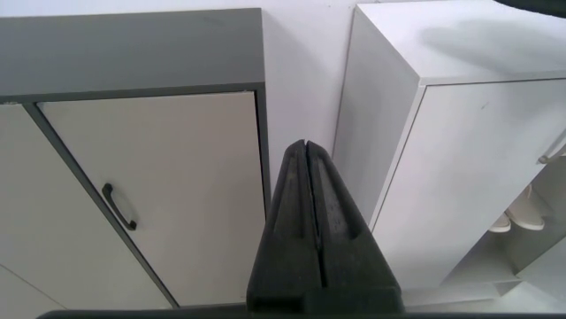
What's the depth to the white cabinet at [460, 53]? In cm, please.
38.3 centimetres.
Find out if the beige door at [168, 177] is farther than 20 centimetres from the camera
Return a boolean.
True
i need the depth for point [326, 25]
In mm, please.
602 millimetres.
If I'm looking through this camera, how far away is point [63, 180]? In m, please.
0.436 metres.
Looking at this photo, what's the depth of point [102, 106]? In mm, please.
347 millimetres.
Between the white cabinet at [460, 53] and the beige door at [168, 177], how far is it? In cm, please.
43.9 centimetres.
